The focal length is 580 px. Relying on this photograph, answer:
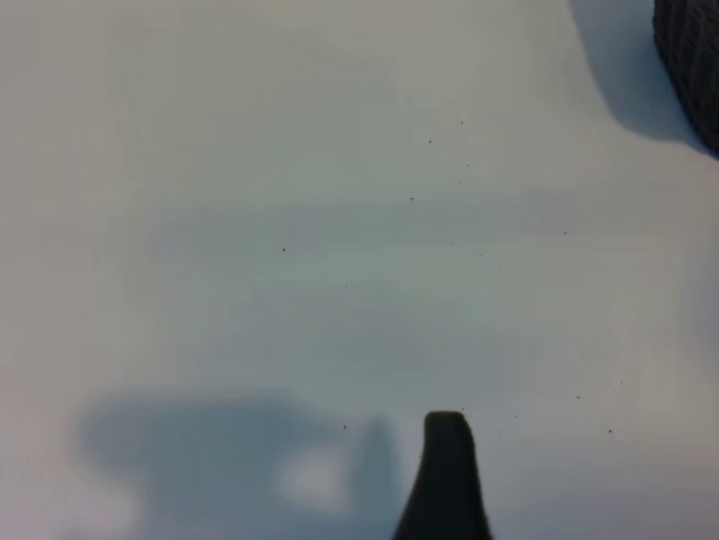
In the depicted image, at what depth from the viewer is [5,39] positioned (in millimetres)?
454

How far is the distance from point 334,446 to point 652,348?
188mm

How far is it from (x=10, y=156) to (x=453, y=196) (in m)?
0.30

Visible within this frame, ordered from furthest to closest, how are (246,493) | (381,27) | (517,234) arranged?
(381,27), (517,234), (246,493)

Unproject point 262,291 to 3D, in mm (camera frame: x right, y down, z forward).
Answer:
(-63, 22, 348)

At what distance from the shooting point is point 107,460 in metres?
0.30

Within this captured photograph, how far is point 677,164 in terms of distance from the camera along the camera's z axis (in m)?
0.40

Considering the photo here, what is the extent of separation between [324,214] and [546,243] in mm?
142

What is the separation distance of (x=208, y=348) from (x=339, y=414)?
0.08 m

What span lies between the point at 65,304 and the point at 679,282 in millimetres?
367

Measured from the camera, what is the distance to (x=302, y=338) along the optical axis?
0.34m

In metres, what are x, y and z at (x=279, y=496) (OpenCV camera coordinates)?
(-0.044, 0.121, 0.293)

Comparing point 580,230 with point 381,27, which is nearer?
point 580,230

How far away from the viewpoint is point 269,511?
29.0 cm

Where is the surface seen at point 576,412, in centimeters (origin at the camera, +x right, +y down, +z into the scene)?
(11.3, 8.5, 31.5)

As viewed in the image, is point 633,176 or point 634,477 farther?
point 633,176

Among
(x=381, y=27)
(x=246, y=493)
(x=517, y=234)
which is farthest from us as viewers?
(x=381, y=27)

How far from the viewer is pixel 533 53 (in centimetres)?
44.9

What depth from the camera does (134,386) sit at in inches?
12.62

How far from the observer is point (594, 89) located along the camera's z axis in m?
0.43

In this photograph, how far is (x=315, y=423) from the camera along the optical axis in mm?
311

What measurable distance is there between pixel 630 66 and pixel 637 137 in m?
0.07

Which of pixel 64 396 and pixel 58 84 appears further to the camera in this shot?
pixel 58 84
